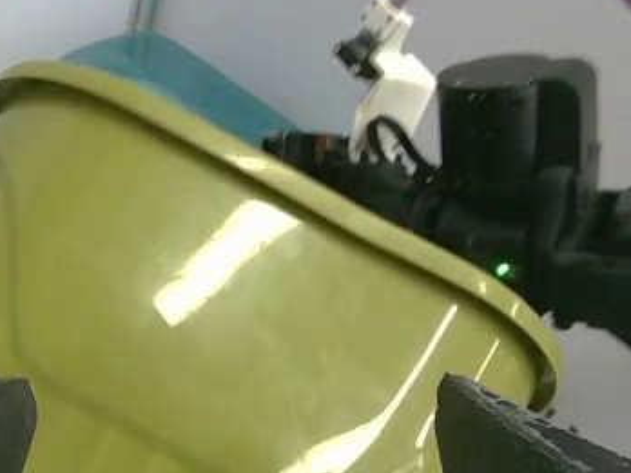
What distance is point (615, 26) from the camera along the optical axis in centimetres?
65.7

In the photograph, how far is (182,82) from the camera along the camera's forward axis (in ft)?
3.079

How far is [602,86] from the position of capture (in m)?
0.677

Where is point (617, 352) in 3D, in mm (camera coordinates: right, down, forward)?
(301, 118, 746)

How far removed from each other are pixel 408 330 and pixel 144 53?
0.815 meters

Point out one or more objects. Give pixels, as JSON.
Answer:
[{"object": "basket", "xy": [189, 336]}]

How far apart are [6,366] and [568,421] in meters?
0.732

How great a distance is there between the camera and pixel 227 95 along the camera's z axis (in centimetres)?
90.6

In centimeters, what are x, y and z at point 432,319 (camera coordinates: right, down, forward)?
(3.6, 2.7, 22.8)

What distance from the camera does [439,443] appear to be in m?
0.147

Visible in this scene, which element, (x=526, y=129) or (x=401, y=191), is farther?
(x=401, y=191)

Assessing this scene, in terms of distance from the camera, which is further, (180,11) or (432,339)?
(180,11)

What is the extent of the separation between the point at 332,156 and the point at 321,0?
476mm

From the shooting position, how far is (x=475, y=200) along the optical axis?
1.208 ft

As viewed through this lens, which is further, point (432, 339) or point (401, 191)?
point (401, 191)

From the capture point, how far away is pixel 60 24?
3.002 feet

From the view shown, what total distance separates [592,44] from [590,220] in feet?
1.206

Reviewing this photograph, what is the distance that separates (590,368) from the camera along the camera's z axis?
0.769m
